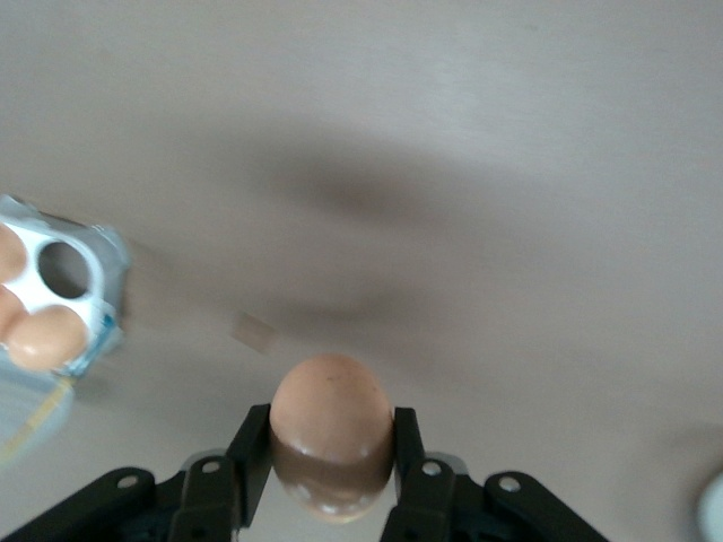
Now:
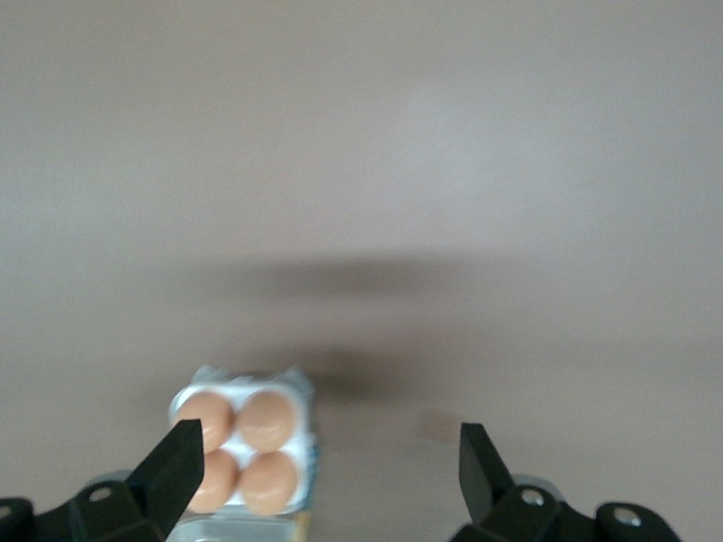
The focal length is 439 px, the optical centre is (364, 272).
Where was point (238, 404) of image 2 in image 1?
[28, 247]
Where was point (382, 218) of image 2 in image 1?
[245, 90]
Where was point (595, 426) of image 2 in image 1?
[405, 376]
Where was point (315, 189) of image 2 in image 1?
[175, 27]
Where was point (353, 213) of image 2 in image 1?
[213, 73]
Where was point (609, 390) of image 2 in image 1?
[429, 347]
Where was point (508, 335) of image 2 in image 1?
[347, 264]
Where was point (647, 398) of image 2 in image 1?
[462, 365]
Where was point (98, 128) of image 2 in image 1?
out of view
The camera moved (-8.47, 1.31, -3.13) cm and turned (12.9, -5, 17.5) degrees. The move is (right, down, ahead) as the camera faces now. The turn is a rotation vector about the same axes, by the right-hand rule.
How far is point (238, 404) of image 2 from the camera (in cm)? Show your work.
Match in image 1: (28, 247)
Lens distortion: small
Without the rotation = (28, 247) rotated by (-12.9, 5, -17.5) degrees = (96, 439)
Shift in x = 96 - 238 = -142 px
Pixels from centre = 96 - 364 = -268 px
Depth = (focal length * move right - pixels from centre * move ahead) / shift = (439 * (-8.47) - (-268) * (-3.13)) / (-142) = (-3718.33 - 838.84) / (-142) = -4557.17 / (-142) = 32.1 cm
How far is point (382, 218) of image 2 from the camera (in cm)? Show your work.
Match in image 1: (245, 90)
Lens distortion: small
Without the rotation = (245, 90) rotated by (-12.9, 5, -17.5) degrees = (259, 233)
Shift in x = 259 - 382 = -123 px
Pixels from centre = 259 - 364 = -105 px
Depth = (focal length * move right - pixels from centre * move ahead) / shift = (439 * (-8.47) - (-105) * (-3.13)) / (-123) = (-3718.33 - 328.65) / (-123) = -4046.98 / (-123) = 32.9 cm
